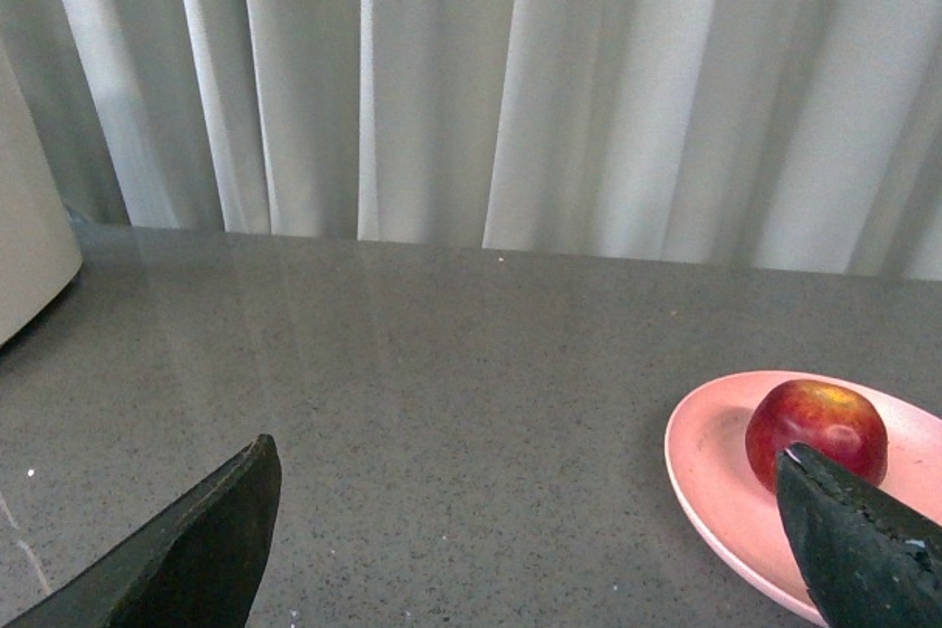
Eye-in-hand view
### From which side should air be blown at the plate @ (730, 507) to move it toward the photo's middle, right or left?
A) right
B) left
A

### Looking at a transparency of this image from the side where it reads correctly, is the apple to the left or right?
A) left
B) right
B

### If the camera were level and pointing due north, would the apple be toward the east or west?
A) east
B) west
A

